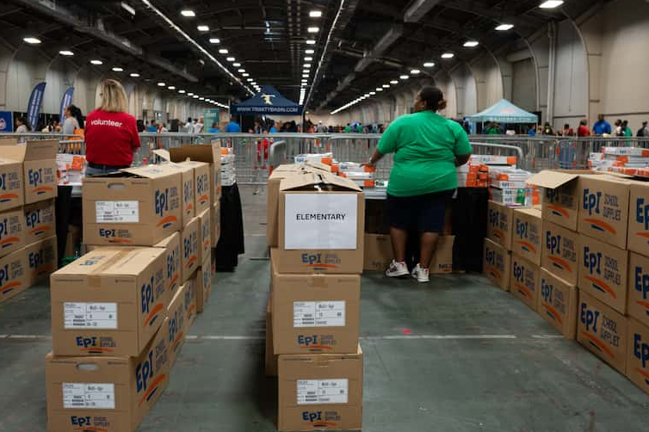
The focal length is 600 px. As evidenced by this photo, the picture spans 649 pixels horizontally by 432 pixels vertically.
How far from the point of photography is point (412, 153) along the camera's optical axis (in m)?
5.40

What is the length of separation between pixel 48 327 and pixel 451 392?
2.86 meters

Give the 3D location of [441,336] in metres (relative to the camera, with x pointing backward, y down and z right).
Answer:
(-4.22, 0.85, 0.82)

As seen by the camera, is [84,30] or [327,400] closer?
[327,400]

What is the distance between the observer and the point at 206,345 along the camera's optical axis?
397cm

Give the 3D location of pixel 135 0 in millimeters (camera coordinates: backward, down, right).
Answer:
(-15692, -5707, -5001)

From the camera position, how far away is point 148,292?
9.43 ft

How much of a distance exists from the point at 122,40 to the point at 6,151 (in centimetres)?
1987

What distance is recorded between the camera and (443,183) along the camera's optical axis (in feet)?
17.8

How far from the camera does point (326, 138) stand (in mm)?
11027

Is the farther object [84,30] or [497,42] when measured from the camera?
[497,42]

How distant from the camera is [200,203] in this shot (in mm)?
4674

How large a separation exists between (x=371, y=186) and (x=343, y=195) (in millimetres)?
3477

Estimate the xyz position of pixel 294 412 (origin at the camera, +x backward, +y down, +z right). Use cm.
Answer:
(-286, 94, -14)

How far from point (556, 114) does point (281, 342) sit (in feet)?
69.2

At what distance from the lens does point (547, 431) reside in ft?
9.56

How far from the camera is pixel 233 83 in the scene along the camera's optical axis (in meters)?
45.5

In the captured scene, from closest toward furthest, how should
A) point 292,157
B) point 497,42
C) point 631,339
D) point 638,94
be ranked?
point 631,339 → point 292,157 → point 638,94 → point 497,42

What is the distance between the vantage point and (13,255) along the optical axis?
5008 mm

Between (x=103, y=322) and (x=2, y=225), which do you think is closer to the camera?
(x=103, y=322)

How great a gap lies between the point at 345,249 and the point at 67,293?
127cm

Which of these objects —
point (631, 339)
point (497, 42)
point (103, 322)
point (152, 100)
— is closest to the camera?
point (103, 322)

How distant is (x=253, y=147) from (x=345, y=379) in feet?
30.8
